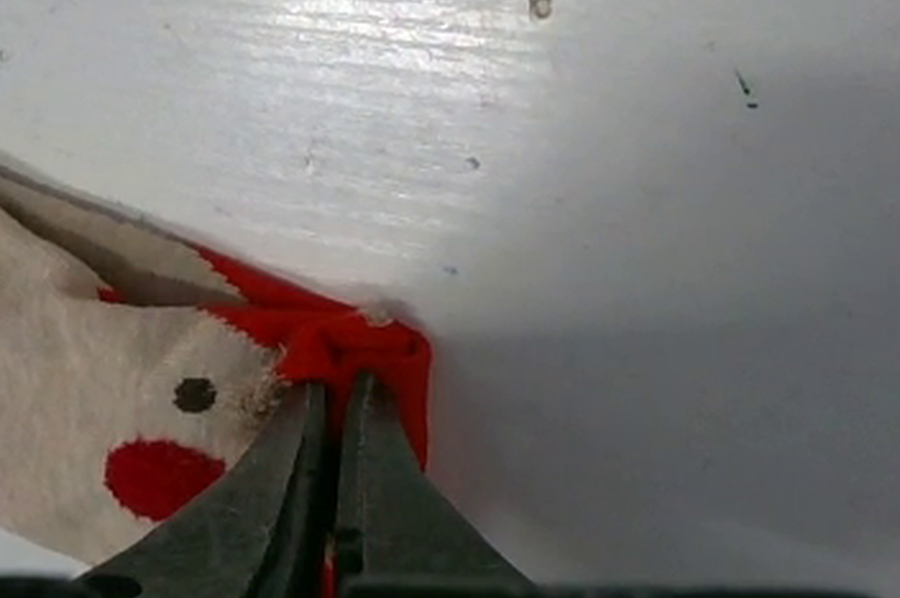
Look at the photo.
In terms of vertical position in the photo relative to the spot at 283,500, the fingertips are further up.
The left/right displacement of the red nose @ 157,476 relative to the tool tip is 3cm to the left.
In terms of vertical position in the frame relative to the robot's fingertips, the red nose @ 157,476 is further down.
